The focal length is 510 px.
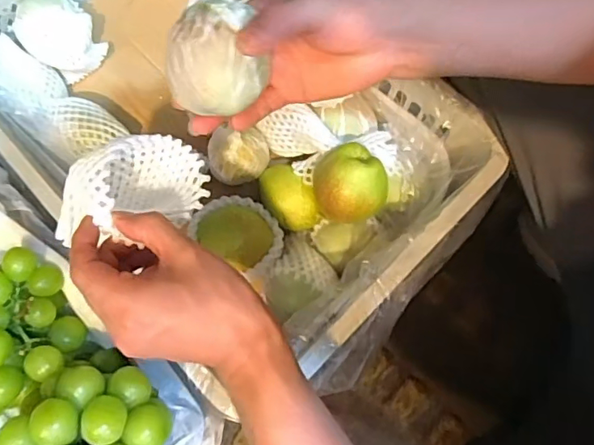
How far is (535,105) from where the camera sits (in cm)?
46.8

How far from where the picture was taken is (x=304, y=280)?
0.523m

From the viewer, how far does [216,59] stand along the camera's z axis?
11.74 inches

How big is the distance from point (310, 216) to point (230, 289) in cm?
25.5

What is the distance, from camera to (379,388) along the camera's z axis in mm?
724

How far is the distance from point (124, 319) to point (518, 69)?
322 millimetres

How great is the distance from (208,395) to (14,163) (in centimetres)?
29.0

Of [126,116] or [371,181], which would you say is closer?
[371,181]

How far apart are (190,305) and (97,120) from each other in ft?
1.143

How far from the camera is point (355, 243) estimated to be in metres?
0.557

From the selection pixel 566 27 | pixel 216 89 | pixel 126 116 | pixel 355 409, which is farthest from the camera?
pixel 355 409

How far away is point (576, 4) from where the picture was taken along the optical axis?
35.5 cm

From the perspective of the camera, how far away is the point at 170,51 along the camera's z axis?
31.1 centimetres

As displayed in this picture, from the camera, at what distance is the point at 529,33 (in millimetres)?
364

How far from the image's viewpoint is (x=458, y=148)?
1.770 feet

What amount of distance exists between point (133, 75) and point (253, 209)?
25.5 centimetres

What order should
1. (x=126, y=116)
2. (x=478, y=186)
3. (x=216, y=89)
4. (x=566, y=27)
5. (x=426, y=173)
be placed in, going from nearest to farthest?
(x=216, y=89)
(x=566, y=27)
(x=478, y=186)
(x=426, y=173)
(x=126, y=116)

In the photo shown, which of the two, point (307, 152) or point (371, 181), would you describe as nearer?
point (371, 181)

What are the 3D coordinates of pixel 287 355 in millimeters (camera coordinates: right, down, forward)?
(-7, 81, 325)

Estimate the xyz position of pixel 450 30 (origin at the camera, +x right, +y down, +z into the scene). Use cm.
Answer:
(10.5, -13.3, 35.6)

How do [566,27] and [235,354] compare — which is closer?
[235,354]

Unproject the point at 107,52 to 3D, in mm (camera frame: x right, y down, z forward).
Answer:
(-242, -216, 617)

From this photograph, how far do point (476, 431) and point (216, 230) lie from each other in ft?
1.410
